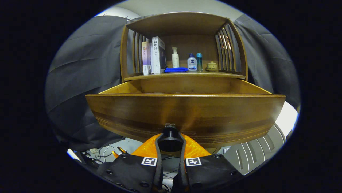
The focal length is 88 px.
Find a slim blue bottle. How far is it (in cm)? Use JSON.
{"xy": [199, 61], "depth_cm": 48.9}
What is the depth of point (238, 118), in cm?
11.7
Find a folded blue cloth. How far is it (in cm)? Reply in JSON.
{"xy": [175, 70], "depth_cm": 47.1}
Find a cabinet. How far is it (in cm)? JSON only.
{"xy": [184, 45], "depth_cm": 53.9}
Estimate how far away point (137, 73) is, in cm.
45.3
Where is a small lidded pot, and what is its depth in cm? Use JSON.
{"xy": [212, 66], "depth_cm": 48.8}
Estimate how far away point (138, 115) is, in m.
0.15
